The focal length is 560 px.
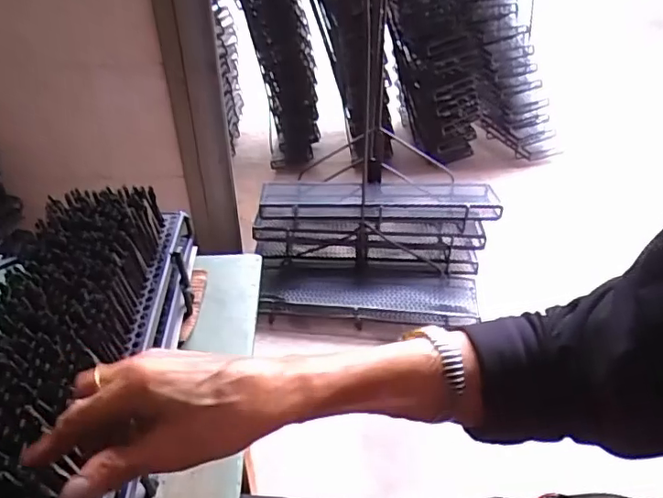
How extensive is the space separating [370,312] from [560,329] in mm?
1045

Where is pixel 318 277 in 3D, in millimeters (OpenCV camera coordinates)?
(-39, 82, 1629)

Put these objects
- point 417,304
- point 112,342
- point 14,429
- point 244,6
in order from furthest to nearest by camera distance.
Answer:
point 244,6
point 417,304
point 112,342
point 14,429

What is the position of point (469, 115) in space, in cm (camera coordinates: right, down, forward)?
(53.4, -51.9, 220.3)

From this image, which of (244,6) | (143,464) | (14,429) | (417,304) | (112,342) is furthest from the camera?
(244,6)

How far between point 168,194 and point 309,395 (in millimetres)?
1329

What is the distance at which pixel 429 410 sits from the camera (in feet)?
1.256

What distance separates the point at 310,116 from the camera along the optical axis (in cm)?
237.8

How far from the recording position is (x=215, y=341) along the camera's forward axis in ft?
2.018

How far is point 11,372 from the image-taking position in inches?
15.94

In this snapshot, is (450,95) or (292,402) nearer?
(292,402)

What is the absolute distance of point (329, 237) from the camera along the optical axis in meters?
1.578

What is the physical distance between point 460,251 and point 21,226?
118.7 cm

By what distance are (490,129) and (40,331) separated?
2106 millimetres

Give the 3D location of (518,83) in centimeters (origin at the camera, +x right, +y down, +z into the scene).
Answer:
(71.1, -62.6, 216.6)

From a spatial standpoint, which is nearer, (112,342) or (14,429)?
(14,429)

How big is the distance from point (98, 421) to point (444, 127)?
7.067 ft

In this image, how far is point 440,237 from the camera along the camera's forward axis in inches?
61.89

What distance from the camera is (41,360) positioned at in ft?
1.360

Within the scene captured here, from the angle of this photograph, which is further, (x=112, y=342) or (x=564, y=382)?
(x=112, y=342)

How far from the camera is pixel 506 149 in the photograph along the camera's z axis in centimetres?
238.8

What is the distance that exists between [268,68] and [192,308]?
1.756 metres

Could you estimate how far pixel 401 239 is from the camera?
1.597 m
